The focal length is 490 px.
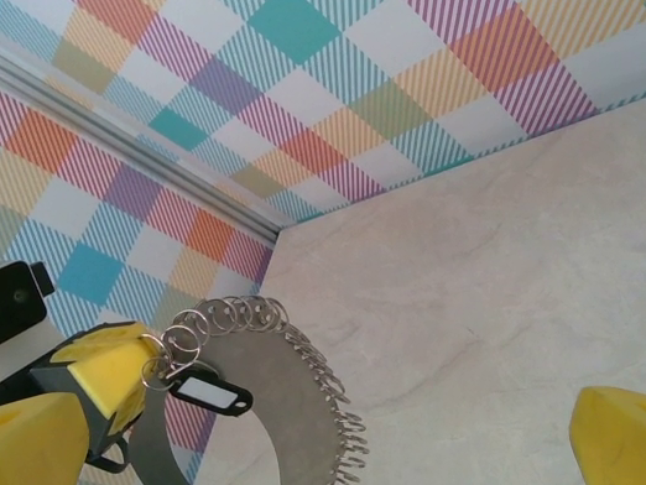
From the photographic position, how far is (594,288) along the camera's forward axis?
0.463 meters

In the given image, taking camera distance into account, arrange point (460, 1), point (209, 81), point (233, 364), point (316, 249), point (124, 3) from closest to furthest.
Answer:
point (233, 364) → point (460, 1) → point (124, 3) → point (209, 81) → point (316, 249)

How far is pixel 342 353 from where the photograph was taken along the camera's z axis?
2.287 feet

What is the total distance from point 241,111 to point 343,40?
0.235 metres

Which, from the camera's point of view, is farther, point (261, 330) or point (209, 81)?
point (209, 81)

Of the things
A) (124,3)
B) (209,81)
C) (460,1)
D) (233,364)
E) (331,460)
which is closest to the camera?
(233,364)

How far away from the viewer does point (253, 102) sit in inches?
28.81

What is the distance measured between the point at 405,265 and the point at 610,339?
0.296m

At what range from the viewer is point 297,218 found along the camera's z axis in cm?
101.9

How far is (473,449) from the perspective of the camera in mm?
478

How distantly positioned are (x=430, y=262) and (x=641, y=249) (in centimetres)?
25.3

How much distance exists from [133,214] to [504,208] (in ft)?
2.165

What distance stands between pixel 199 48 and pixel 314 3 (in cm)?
19.7

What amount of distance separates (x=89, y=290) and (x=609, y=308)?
30.50 inches

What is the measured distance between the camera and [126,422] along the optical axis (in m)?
0.266

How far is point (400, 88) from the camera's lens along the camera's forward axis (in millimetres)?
629

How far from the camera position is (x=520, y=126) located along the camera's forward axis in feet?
2.068

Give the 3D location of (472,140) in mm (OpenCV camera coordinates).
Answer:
(208, -143, 676)

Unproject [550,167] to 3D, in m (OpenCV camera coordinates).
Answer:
(0.269, -0.089, 0.573)

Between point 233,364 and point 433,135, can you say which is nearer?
point 233,364

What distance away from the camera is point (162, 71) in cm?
72.1

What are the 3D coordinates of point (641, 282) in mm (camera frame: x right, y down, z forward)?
(284, 36, 433)

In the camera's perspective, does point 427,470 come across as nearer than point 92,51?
Yes
